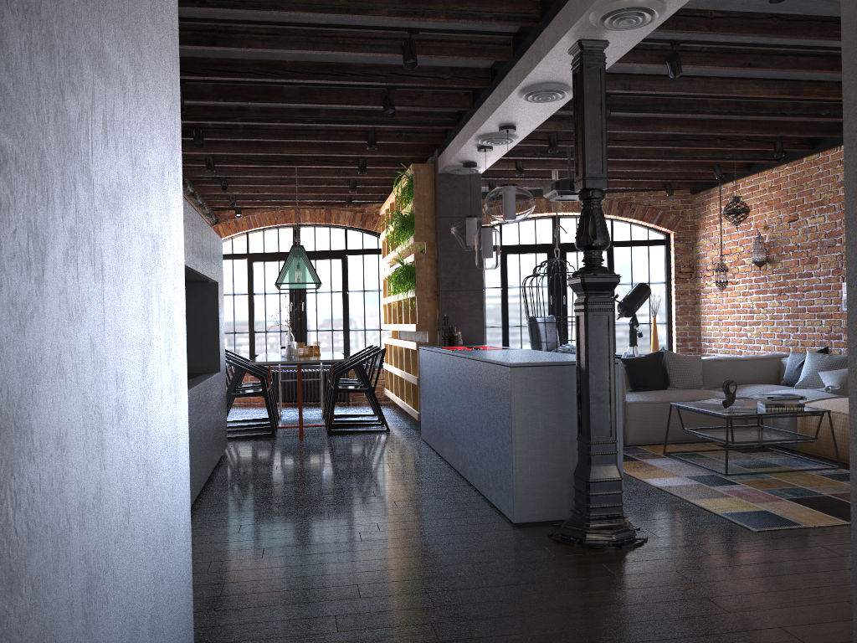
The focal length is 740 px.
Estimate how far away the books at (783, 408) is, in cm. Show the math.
Edges: (757, 407), (804, 409)
Physical size ≈ 32.2 cm
Size in the image = √((804 − 757)² + (409 − 407)²) = 47 px
Distance = focal length × physical size / size in the image = 740 × 32.2 / 47 = 507.0 cm
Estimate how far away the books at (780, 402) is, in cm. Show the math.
Edges: (759, 402), (803, 402)
Physical size ≈ 30.5 cm
Size in the image = 803 − 759 = 44 px
Distance = focal length × physical size / size in the image = 740 × 30.5 / 44 = 513.0 cm
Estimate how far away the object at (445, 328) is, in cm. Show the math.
Edges: (446, 314), (446, 347)
Physical size ≈ 28.9 cm
Size in the image = 347 − 314 = 33 px
Distance = focal length × physical size / size in the image = 740 × 28.9 / 33 = 648.1 cm
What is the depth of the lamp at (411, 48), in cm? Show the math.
Edges: (409, 32), (411, 69)
Physical size ≈ 21.0 cm
Size in the image = √((411 − 409)² + (69 − 32)²) = 37 px
Distance = focal length × physical size / size in the image = 740 × 21.0 / 37 = 420.0 cm
